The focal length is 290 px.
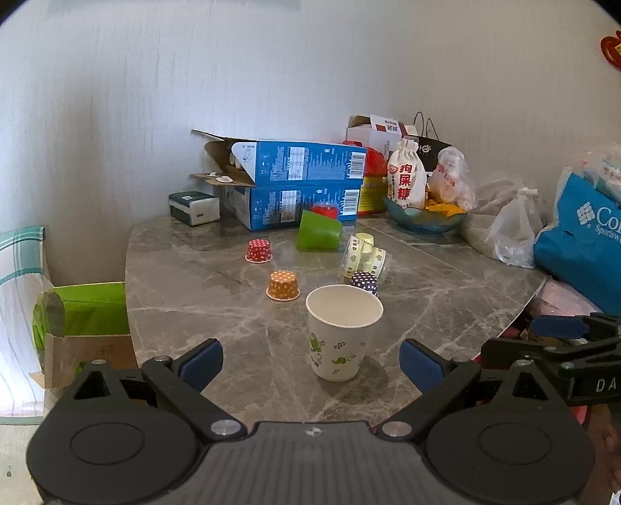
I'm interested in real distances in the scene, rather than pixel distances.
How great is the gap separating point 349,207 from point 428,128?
649mm

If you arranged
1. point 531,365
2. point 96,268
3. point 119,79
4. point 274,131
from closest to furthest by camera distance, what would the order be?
point 531,365
point 119,79
point 96,268
point 274,131

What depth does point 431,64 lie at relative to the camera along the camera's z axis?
92.3cm

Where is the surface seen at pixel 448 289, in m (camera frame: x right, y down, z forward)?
(0.243, 0.024, 0.469)

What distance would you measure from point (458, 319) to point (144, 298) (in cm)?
46.7

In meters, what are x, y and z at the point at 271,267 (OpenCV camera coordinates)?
(-0.065, -0.016, 0.499)

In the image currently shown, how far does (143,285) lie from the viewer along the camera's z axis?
0.413 meters

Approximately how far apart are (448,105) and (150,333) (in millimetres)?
1255

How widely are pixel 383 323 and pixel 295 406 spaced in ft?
0.577

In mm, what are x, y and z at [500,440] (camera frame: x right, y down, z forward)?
(43, 37, 46)

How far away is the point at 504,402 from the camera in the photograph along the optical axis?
0.200ft

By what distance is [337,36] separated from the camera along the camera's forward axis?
752mm

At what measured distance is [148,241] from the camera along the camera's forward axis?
22.56 inches

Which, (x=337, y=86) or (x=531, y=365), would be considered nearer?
(x=531, y=365)

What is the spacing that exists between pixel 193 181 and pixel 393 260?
23.12 inches

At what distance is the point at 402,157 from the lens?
690 millimetres

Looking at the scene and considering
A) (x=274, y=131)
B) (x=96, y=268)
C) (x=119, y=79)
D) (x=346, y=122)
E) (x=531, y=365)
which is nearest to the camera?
(x=531, y=365)

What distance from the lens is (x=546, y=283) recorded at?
0.548m

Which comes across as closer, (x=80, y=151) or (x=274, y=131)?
(x=80, y=151)

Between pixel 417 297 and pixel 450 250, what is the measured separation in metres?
0.279

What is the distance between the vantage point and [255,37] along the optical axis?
2.088 feet

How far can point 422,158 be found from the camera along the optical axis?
3.242ft
